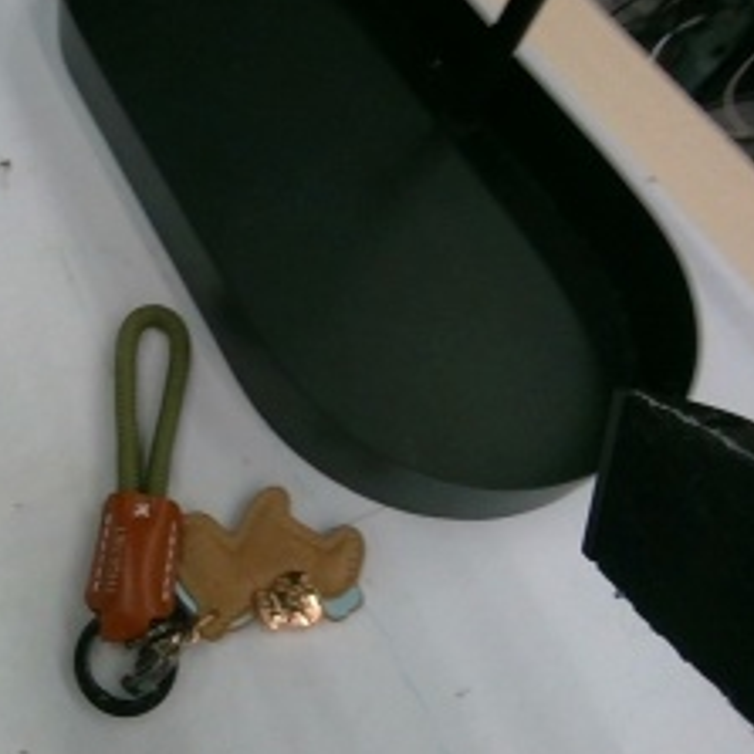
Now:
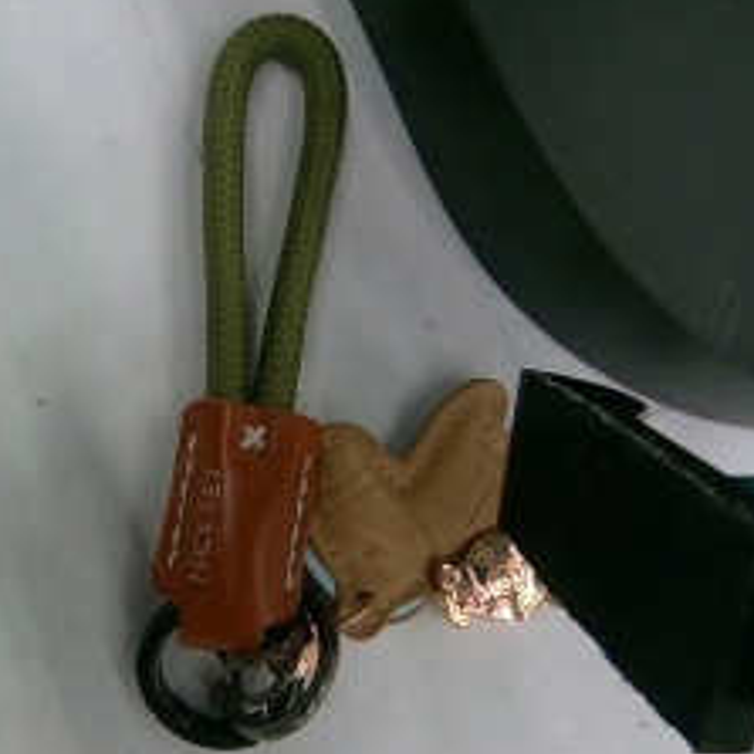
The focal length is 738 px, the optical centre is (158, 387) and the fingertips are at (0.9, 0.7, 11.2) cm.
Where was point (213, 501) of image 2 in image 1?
[119, 545]
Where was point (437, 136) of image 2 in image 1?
[238, 362]
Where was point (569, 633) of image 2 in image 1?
[348, 644]
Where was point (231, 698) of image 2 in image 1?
[135, 682]
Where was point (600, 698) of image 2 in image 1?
[373, 687]
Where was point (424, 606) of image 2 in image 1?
[251, 622]
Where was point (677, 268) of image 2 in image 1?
[381, 432]
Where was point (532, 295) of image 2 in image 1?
[302, 446]
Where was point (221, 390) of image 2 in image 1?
[124, 488]
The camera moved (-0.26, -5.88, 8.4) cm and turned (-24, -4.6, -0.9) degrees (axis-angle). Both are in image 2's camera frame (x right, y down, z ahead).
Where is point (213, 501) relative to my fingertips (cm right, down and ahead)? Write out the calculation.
In image 1: (119, 545)
Lens distortion: small
With the camera's turn undone = (119, 545) rotated by (24, 4.6, 0.9) degrees = (179, 231)
Shift in y = 231 - 501 = -270 px
Pixels from centre = 231 - 387 = -156 px
Depth = (focal length * move down - pixels from centre * move ahead) / shift = (738 * (-5.88) - (-156) * 8.4) / (-270) = (-4339.44 - (-1310.4)) / (-270) = -3029.04 / (-270) = 11.2 cm
Right of the camera = (x - centre x) * depth / focal length = (213 - 158) * 11.2 / 738 = 0.8 cm
Down from the camera = (y - centre y) * depth / focal length = (501 - 387) * 11.2 / 738 = 1.7 cm
Offset = (right, down, depth) - fingertips = (0.8, 1.7, 11.2) - (0.9, 0.7, 11.2) = (-0.1, 1.0, 0.0) cm
Between the fingers? maybe
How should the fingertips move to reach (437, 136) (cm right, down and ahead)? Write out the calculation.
In image 1: (238, 362)
Lens distortion: small
With the camera's turn undone = (238, 362) rotated by (24, 4.6, 0.9) degrees = (315, 27)
Shift in x = 315 - 437 = -122 px
Pixels from centre = 315 - 158 = 157 px
Depth = (focal length * move right - pixels from centre * move ahead) / shift = (738 * (-0.26) - 157 * 8.4) / (-122) = (-191.88 - 1318.8) / (-122) = -1510.68 / (-122) = 12.4 cm
Right of the camera = (x - centre x) * depth / focal length = (437 - 158) * 12.4 / 738 = 4.7 cm
Down from the camera = (y - centre y) * depth / focal length = (136 - 387) * 12.4 / 738 = -4.2 cm
Offset = (right, down, depth) - fingertips = (4.7, -4.2, 12.4) - (0.9, 0.7, 11.2) = (3.8, -4.9, 1.2) cm
Between the fingers? no
